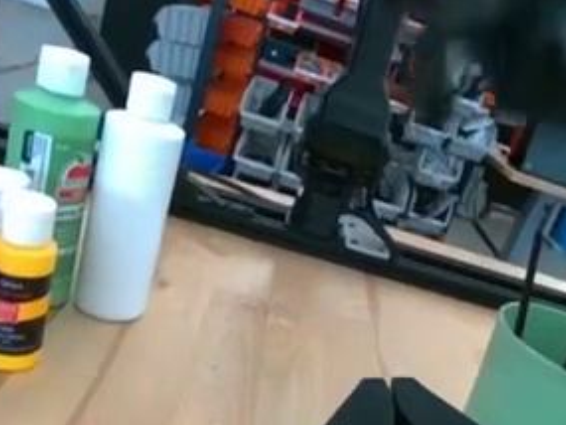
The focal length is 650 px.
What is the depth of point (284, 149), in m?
2.149
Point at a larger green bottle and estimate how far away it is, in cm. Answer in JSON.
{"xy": [52, 140], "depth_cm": 37.6}
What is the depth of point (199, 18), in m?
2.366
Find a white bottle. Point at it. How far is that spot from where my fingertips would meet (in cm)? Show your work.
Where the fingertips would meet: pixel (385, 404), depth: about 10.9 cm
White bottle: pixel (141, 143), depth: about 39.1 cm
Forward = object depth - fingertip depth = 39.1 - 10.9 = 28.2 cm
Right of the fingertips: about -12.0 cm
Down from the fingertips: about -10.9 cm
Distance = sqrt(forward^2 + right^2 + down^2) = sqrt(28.2^2 + (-12.0)^2 + (-10.9)^2) = 32.5 cm
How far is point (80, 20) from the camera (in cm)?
57.7
